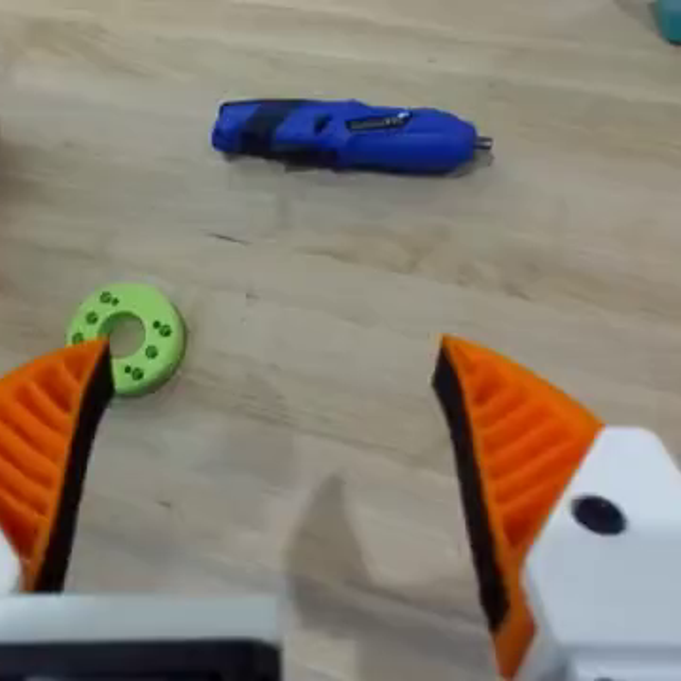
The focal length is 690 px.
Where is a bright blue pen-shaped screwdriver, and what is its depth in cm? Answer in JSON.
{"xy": [345, 135], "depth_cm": 52.9}
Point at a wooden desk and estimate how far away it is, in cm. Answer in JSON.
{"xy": [625, 265], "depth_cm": 50.4}
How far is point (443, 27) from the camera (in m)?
0.593
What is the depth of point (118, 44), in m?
0.647
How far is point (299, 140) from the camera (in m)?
0.544
